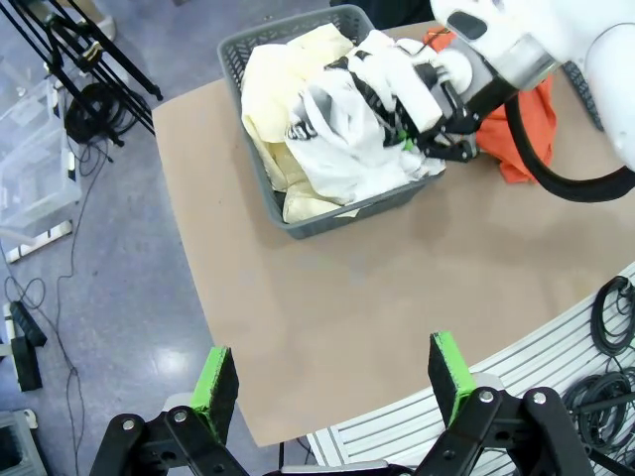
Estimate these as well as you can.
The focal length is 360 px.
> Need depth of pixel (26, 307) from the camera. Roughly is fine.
1391 mm.
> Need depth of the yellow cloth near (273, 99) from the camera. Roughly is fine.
409 mm.
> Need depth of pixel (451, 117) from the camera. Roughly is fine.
278 mm.
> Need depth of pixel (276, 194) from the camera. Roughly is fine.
488 mm.
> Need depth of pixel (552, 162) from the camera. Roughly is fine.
539 mm.
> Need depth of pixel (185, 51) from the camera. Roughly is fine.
1611 mm.
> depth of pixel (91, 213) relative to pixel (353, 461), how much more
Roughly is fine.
871 mm.
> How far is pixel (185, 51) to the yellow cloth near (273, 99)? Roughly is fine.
1580 mm.
